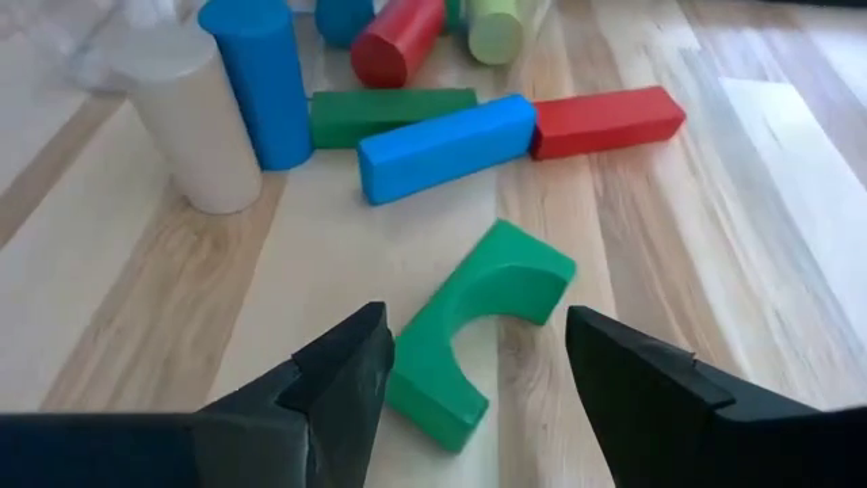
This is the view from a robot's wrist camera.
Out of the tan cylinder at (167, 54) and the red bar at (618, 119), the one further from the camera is the red bar.
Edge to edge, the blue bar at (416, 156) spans 2.5cm.
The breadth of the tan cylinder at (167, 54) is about 2.8cm.
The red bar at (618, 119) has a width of 2.6cm.
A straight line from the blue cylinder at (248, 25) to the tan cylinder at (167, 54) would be 2.7cm long.
